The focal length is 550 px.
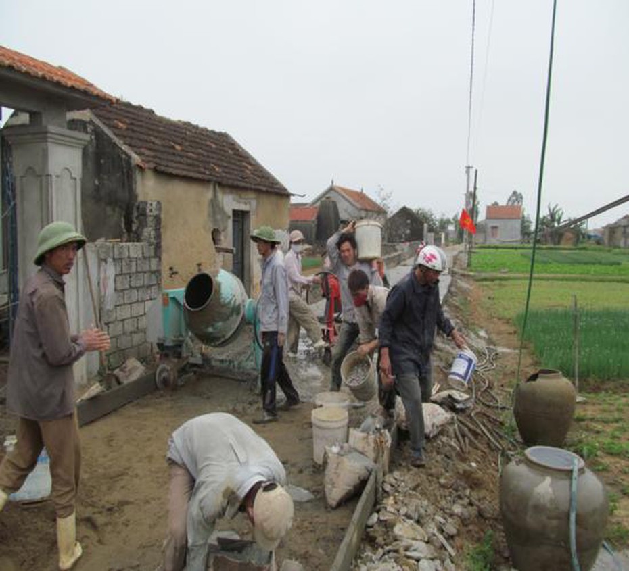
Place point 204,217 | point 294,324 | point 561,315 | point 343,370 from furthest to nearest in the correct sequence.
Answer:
point 561,315 > point 204,217 > point 294,324 > point 343,370

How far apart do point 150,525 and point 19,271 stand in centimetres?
335

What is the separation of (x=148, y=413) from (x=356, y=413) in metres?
2.29

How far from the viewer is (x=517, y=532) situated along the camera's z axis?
12.4ft

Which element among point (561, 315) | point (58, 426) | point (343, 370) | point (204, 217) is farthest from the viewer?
point (561, 315)

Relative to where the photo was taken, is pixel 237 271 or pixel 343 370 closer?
pixel 343 370

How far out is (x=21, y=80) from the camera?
16.9ft

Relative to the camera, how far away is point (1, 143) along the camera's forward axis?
24.1ft

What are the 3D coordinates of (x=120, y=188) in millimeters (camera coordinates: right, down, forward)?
(-2837, -1411, 8078)

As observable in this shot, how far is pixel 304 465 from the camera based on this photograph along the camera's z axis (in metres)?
4.87

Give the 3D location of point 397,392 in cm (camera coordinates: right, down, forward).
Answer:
(74, 96, 495)

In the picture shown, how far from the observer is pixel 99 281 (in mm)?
7250

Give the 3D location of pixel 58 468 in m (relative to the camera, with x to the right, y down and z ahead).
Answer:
(-1.53, 1.09, 3.30)

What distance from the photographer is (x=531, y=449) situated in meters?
3.95

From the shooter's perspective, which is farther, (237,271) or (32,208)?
(237,271)

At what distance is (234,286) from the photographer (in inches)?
265

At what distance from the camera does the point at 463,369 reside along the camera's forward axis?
4.68 metres

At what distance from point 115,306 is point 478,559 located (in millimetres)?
5623

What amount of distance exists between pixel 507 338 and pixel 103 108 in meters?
9.13

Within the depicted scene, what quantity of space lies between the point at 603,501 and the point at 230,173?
30.7 feet

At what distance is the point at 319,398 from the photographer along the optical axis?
5.11 m

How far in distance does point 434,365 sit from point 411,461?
3833 mm

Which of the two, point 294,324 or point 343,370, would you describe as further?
point 294,324
